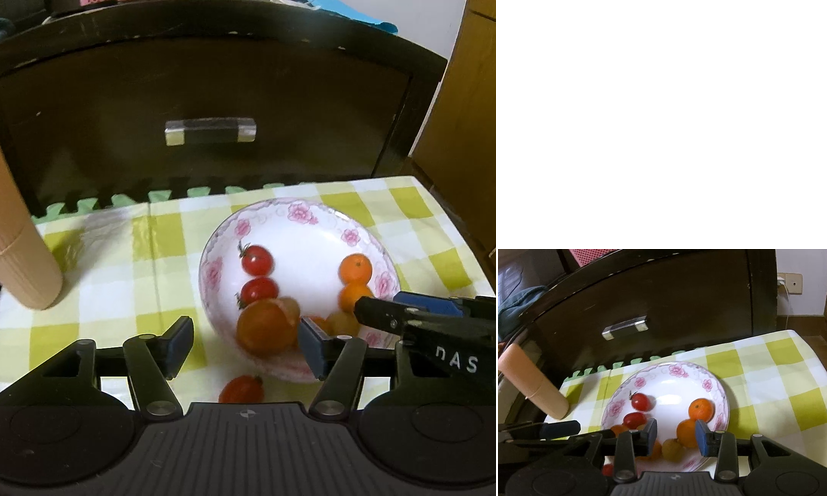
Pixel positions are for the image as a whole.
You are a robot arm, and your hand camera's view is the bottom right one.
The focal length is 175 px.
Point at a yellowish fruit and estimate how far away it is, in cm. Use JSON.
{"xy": [672, 450], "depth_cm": 19.1}
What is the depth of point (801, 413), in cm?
18.8
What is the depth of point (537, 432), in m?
0.141
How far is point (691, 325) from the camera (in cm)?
29.5
